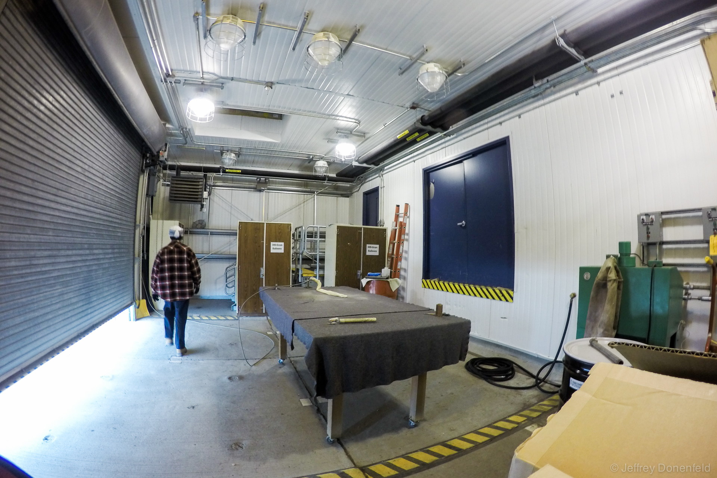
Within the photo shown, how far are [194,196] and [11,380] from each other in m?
5.17

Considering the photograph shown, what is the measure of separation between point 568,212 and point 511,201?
0.76 meters

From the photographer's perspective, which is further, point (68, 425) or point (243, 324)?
point (243, 324)

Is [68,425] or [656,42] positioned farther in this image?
[656,42]

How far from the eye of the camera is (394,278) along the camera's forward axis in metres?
5.93

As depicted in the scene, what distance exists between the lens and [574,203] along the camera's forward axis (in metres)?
3.31

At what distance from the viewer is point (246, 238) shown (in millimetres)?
5984

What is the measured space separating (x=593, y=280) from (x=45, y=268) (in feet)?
16.7

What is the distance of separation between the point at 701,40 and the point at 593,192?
136cm

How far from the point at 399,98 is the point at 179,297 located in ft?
13.1

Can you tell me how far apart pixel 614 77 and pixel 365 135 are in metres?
3.73

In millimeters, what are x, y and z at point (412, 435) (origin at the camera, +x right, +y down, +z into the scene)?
(403, 1470, 2201)

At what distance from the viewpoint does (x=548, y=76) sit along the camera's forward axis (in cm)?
328

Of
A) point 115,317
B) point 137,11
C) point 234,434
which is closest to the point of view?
point 234,434

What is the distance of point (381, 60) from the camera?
341cm

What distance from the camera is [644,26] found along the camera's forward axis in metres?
2.44

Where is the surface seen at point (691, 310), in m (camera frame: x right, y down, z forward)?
(2.83, 0.61, 2.51)

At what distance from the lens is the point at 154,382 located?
2904mm

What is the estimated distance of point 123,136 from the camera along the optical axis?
14.3 feet

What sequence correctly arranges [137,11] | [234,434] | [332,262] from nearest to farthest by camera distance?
[234,434], [137,11], [332,262]

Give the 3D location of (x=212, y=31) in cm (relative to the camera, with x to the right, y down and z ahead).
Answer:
(-132, -186, 266)

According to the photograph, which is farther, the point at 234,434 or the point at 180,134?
the point at 180,134

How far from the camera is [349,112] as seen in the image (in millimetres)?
4730
